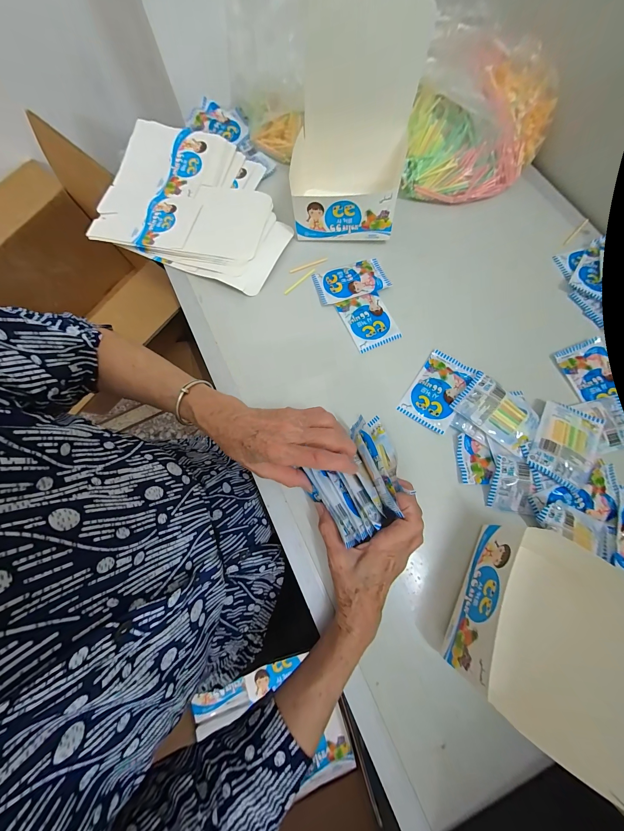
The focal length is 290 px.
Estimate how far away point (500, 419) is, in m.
0.34
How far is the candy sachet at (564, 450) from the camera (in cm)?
33.6
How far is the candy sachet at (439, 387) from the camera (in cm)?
37.4
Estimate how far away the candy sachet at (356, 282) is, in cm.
42.4
